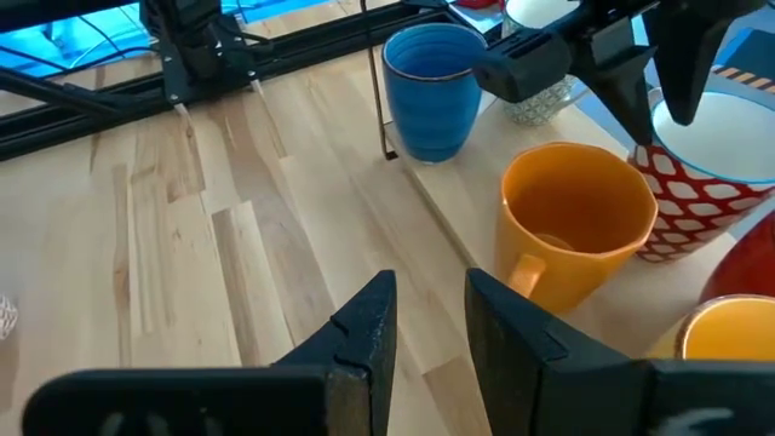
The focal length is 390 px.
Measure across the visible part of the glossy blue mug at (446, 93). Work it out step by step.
Physical size ≈ 7.8 cm
Endpoints: (386, 93), (481, 93)
Size in the image = 481 − 386 = 95 px
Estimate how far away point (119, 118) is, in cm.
52.6
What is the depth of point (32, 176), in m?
0.485
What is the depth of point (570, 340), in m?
0.066
